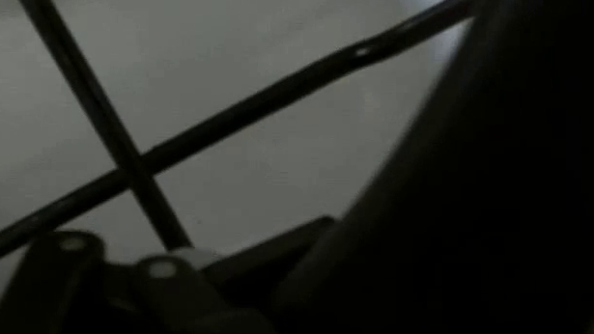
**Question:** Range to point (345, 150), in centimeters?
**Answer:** 24.2 centimeters from the camera.

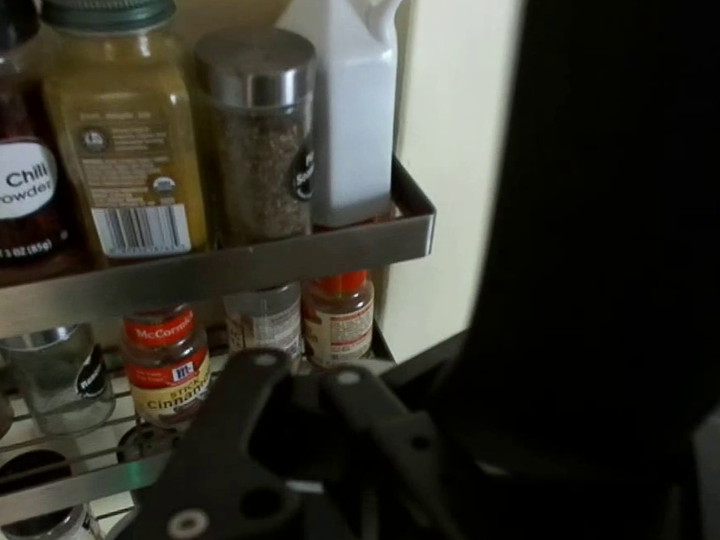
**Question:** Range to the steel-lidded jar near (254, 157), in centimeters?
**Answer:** 23.4 centimeters from the camera.

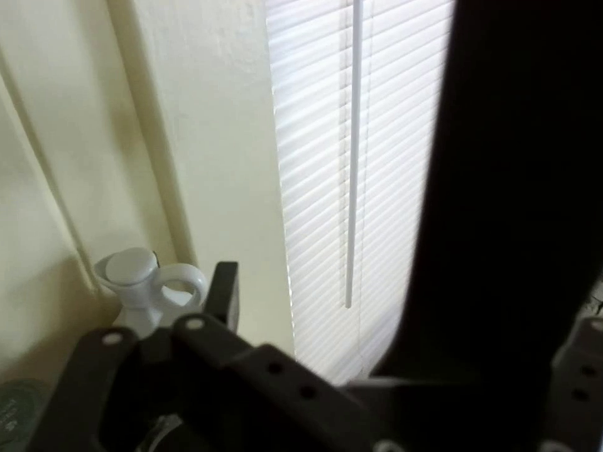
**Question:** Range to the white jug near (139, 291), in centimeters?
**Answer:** 24.1 centimeters from the camera.

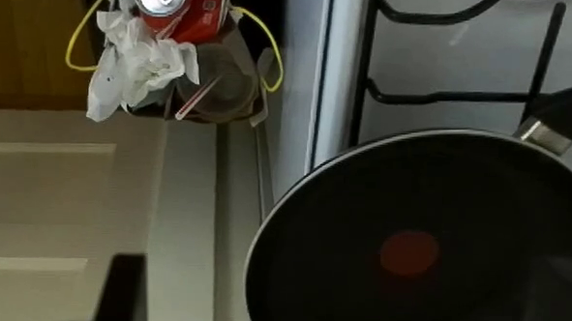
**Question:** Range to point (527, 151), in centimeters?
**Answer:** 48.6 centimeters from the camera.

